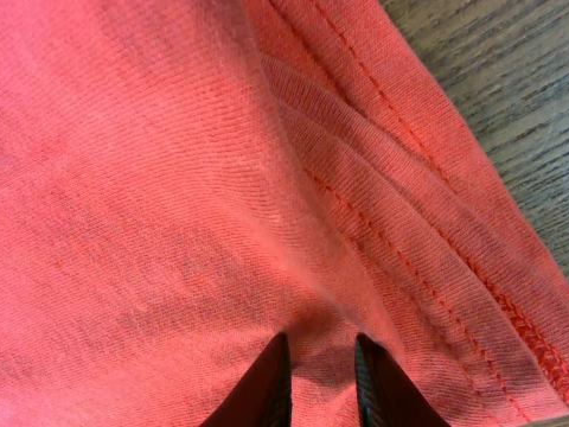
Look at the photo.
Question: Estimate the gripper-frame move that brings the fingertips to the red cloth seen at (x=231, y=187). [centimetres]
Answer: To bring the fingertips to the red cloth seen at (x=231, y=187), the gripper must move 2.1 cm left, 4.3 cm up and 0.3 cm forward.

